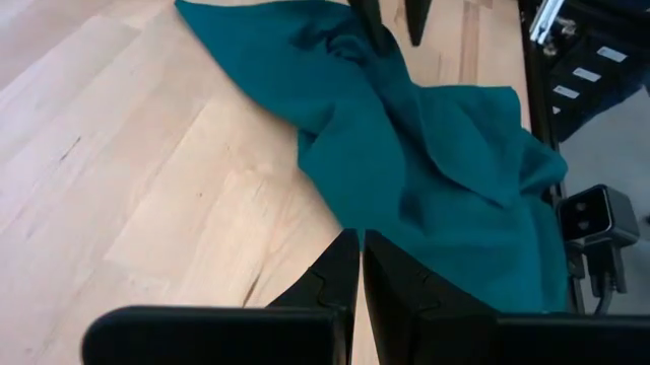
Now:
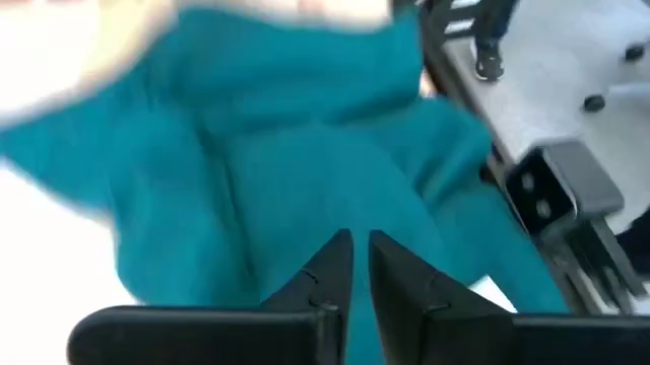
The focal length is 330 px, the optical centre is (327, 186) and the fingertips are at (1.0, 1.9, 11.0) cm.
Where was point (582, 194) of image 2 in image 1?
[617, 222]
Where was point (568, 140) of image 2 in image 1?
[621, 192]
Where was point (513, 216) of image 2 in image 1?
[558, 225]
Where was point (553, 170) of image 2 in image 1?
[605, 202]
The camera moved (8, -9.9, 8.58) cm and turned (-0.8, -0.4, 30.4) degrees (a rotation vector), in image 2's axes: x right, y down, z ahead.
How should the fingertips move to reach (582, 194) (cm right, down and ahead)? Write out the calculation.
Match in image 1: (617, 222)
Lens distortion: small
Corrected for the turn = (617, 222) rotated by (0.8, 0.4, -30.4) degrees = (598, 64)
Disparity in y = 64 - 194 = -130 px
Pixels from centre = 64 - 186 = -122 px
Depth = (focal length * move down - pixels from centre * move ahead) / disparity = (330 * (-9.9) - (-122) * 8.58) / (-130) = (-3267 - (-1046.76)) / (-130) = -2220.24 / (-130) = 17.1 cm
Right of the camera: about 13.4 cm
Down from the camera: about 0.4 cm
From the fingertips = (right, down, depth) - fingertips = (13.4, 0.4, 17.1) - (1.0, 1.9, 11.0) = (12.4, -1.5, 6.1) cm
Between the fingers? no
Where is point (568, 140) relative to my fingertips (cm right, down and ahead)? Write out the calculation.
Match in image 1: (621, 192)
Lens distortion: small
Corrected for the turn = (621, 192) rotated by (0.8, 0.4, -30.4) degrees = (587, 36)
Disparity in y = 36 - 140 = -104 px
Pixels from centre = 36 - 186 = -150 px
Depth = (focal length * move down - pixels from centre * move ahead) / disparity = (330 * (-9.9) - (-150) * 8.58) / (-104) = (-3267 - (-1287)) / (-104) = -1980 / (-104) = 19.0 cm
Right of the camera = (x - centre x) * depth / focal length = (568 - 327) * 19.0 / 330 = 13.9 cm
Down from the camera = (y - centre y) * depth / focal length = (140 - 186) * 19.0 / 330 = -2.6 cm
From the fingertips = (right, down, depth) - fingertips = (13.9, -2.6, 19.0) - (1.0, 1.9, 11.0) = (12.9, -4.5, 8.0) cm
Between the fingers? no
